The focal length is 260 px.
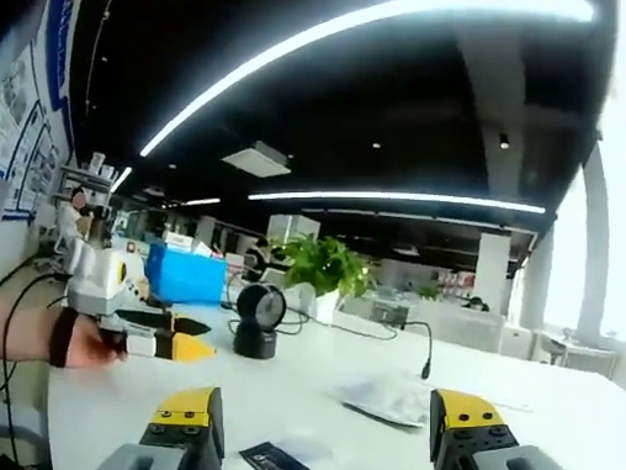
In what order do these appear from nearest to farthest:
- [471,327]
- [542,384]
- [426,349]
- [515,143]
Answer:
[542,384]
[426,349]
[471,327]
[515,143]

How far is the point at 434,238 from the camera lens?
5.15 m

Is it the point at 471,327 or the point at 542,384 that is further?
the point at 471,327

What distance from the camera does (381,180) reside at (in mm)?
4148

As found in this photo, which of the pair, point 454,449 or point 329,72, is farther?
point 329,72

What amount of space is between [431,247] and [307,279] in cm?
488.5

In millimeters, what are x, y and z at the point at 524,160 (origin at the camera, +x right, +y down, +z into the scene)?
(2523, -1016, 2331)

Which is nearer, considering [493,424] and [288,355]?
[493,424]

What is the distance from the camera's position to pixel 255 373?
1.200 ft

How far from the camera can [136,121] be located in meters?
3.50

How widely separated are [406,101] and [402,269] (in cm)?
365.8

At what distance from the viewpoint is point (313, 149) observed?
3.83 meters

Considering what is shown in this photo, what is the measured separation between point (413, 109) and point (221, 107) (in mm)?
2479

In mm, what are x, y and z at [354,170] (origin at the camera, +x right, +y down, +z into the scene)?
(651, -1048, 4117)

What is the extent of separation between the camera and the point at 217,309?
73.3cm

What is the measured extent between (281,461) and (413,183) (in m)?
4.20

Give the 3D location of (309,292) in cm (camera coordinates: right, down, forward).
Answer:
(-1.3, 21.9, 97.6)

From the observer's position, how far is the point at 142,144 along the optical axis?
4.27m

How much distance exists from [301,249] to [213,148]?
4.06m

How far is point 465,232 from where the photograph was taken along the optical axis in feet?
15.82

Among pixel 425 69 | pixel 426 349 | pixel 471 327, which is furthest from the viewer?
pixel 425 69

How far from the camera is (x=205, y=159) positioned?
184.12 inches

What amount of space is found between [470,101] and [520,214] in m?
2.74
